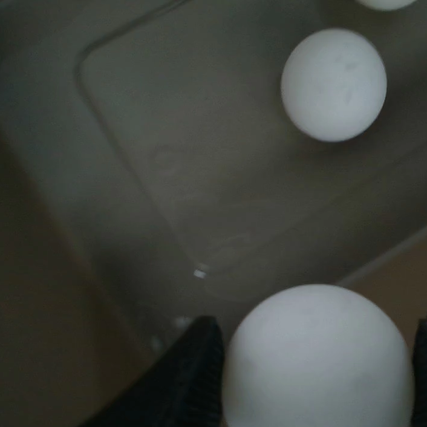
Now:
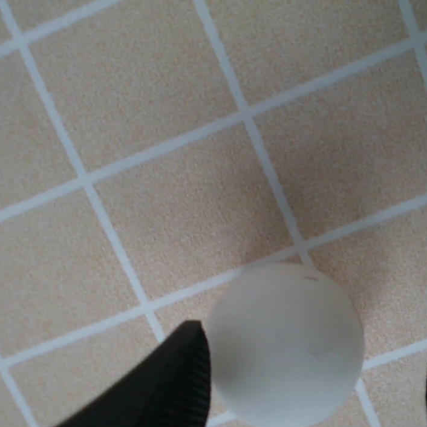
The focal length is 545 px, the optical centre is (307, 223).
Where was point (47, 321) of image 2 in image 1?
out of view
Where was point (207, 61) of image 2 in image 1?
out of view
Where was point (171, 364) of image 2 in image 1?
on the gripper
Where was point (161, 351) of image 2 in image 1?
on the gripper
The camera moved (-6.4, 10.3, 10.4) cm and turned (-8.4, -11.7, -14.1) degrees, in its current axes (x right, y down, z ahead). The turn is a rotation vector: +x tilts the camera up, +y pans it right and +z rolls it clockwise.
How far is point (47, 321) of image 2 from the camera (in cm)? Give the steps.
Match in image 1: out of view, so can't triangulate
Depth ≈ 15.6 cm
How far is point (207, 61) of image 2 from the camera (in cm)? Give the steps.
Match in image 1: out of view, so can't triangulate
Depth ≈ 14.2 cm
